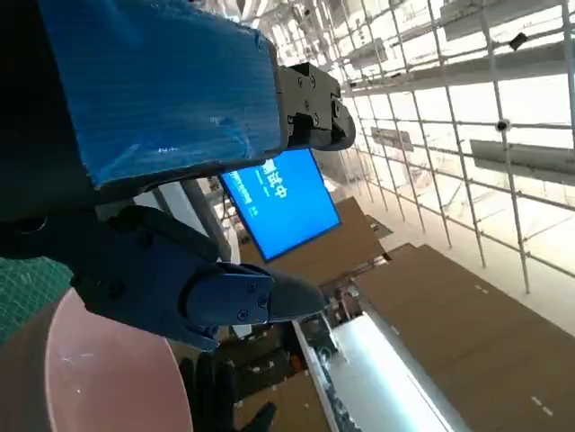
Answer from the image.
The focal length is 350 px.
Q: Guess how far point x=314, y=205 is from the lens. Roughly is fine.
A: roughly 135 cm
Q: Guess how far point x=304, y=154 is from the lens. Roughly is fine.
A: roughly 130 cm
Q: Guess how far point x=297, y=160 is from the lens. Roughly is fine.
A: roughly 130 cm
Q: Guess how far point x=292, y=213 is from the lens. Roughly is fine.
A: roughly 134 cm
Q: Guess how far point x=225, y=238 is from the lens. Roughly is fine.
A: roughly 132 cm
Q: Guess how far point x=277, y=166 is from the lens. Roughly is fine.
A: roughly 129 cm
